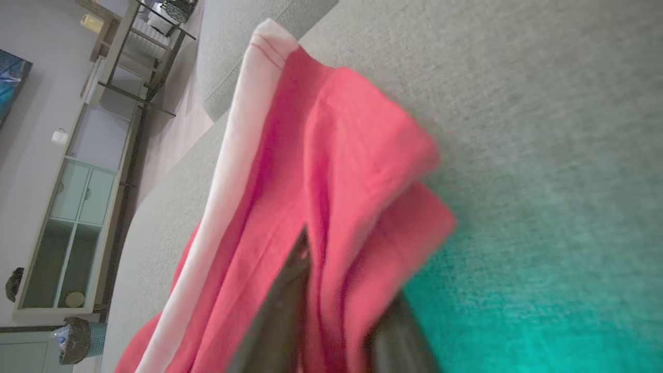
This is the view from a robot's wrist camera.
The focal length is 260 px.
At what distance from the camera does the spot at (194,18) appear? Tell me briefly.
About 2.23 m.

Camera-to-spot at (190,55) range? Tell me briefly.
Depth: 1.94 m.

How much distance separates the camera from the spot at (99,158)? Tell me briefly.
Around 1.82 m.

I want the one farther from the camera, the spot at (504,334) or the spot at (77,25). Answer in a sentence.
I'd go with the spot at (77,25).

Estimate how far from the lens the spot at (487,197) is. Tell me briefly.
0.08 m, roughly.

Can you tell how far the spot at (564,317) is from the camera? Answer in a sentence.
It's 0.06 m away.

